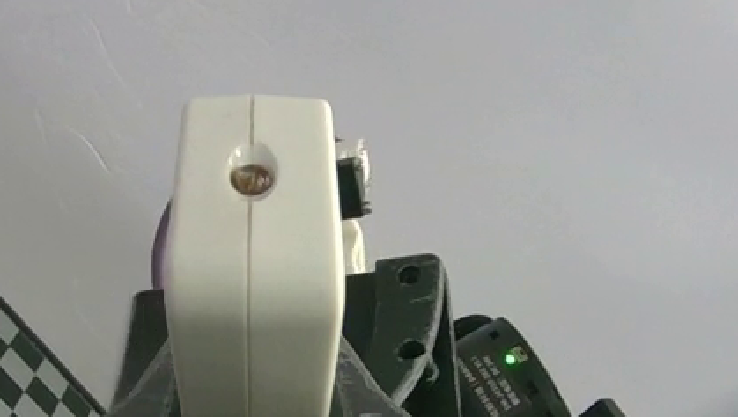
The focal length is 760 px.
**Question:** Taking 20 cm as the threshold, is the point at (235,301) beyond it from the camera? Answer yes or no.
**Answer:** No

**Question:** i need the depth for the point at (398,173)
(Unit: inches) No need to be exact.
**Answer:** Depth: 31 in.

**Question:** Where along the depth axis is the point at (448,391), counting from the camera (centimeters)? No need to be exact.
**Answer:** Depth: 24 cm.

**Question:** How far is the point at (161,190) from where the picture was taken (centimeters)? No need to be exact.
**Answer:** 78 cm from the camera.

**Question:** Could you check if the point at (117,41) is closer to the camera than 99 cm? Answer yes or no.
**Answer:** Yes

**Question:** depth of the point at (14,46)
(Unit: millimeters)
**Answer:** Roughly 752 mm.

